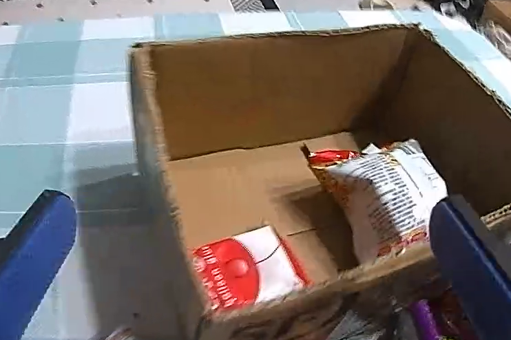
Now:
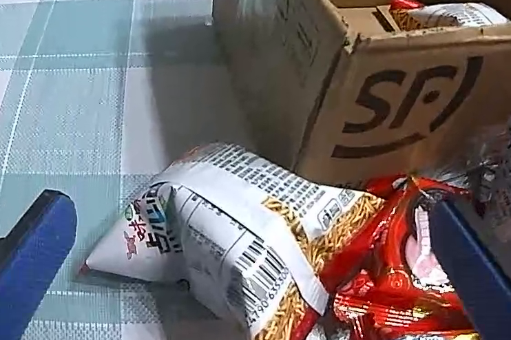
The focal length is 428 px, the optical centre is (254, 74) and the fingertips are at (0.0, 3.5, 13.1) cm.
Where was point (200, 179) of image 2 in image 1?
out of view
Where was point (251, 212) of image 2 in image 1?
out of view
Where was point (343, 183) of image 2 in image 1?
out of view
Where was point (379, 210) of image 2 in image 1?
out of view
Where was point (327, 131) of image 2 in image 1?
out of view
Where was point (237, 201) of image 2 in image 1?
out of view
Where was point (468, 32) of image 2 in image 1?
[336, 285]
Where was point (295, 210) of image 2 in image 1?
out of view
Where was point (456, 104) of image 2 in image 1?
[342, 313]
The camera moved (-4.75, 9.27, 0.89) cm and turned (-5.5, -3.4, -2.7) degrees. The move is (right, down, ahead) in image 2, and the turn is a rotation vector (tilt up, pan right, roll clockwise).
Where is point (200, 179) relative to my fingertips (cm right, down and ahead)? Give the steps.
In image 1: out of view, so can't triangulate
Depth by eye ≈ 16.8 cm
Right of the camera = (x - centre x) × depth / focal length = (200 - 254) × 16.8 / 428 = -2.1 cm
Down from the camera = (y - centre y) × depth / focal length = (179 - 74) × 16.8 / 428 = 4.1 cm
From the fingertips = (right, down, depth) - fingertips = (-2.1, 4.1, 16.8) - (0.0, 3.5, 13.1) = (-2.1, 0.6, 3.7) cm
Would closing now pinch that exact spot? no
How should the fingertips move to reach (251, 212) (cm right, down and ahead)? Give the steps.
In image 1: out of view, so can't triangulate
Depth by eye ≈ 15.6 cm
Right of the camera ≈ -0.1 cm
Down from the camera ≈ 5.2 cm
From the fingertips = (right, down, depth) - fingertips = (-0.1, 5.2, 15.6) - (0.0, 3.5, 13.1) = (-0.1, 1.7, 2.5) cm
Would closing now pinch that exact spot? no
